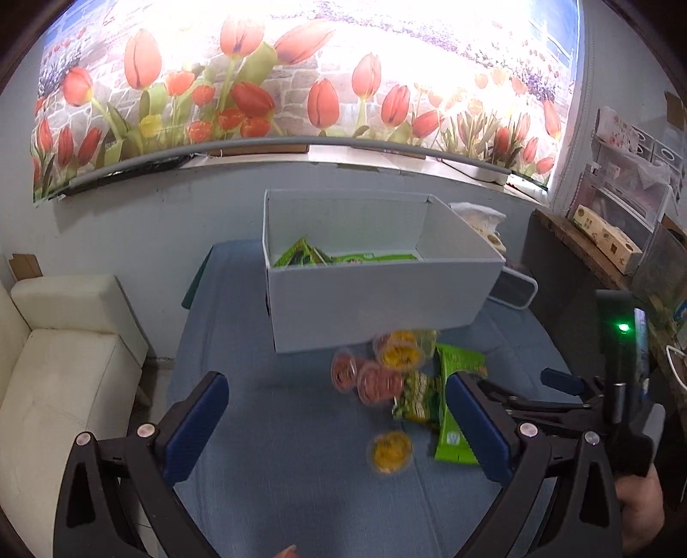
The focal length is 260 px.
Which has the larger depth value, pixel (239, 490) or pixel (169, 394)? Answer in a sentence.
When pixel (239, 490) and pixel (169, 394) are compared by camera distance, the farther is pixel (169, 394).
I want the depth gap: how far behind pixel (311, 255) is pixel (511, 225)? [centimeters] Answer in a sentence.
Depth-wise, pixel (511, 225) exceeds pixel (311, 255) by 27.3 cm.
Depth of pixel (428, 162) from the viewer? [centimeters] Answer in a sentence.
Pixel (428, 162) lies at roughly 64.2 cm from the camera.
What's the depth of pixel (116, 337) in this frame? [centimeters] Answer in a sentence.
The estimated depth of pixel (116, 337) from the camera is 55.5 cm.
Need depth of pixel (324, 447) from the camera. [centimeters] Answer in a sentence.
The camera depth at pixel (324, 447) is 22.0 cm.
